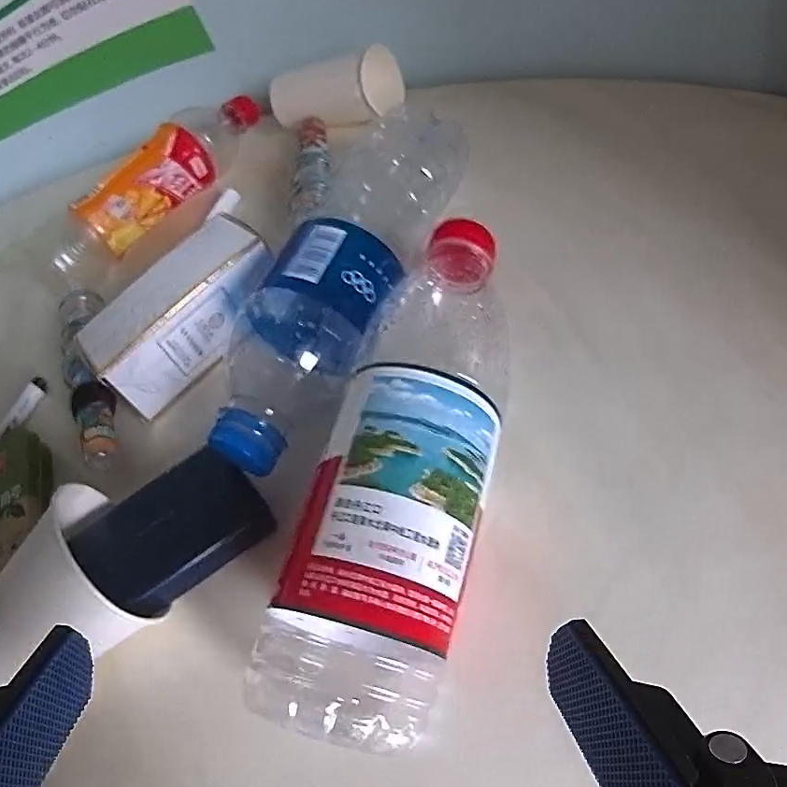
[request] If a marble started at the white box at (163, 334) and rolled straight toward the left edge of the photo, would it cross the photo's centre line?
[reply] no
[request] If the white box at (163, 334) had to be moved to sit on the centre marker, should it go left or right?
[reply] right
